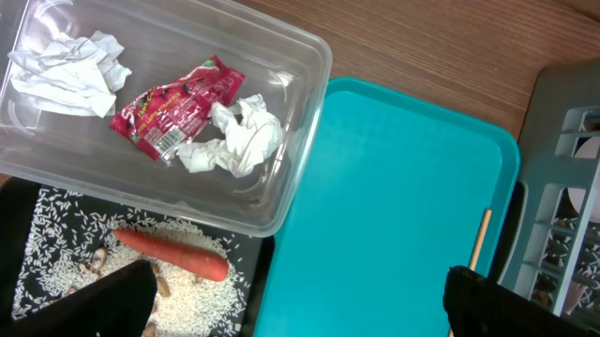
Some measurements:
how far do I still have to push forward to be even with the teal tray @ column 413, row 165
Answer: ~29.2 centimetres
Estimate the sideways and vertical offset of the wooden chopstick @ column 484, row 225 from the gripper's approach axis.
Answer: Right: 25.5 centimetres, then down: 18.2 centimetres
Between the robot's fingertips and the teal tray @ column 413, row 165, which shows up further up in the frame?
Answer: The teal tray @ column 413, row 165
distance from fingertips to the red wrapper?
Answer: ~28.3 centimetres
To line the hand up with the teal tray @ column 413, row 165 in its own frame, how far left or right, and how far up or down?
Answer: Right: 14.9 centimetres, then down: 9.9 centimetres
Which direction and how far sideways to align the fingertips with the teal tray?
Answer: Right: 14.9 centimetres
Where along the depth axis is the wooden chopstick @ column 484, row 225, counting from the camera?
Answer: ~42.0 centimetres
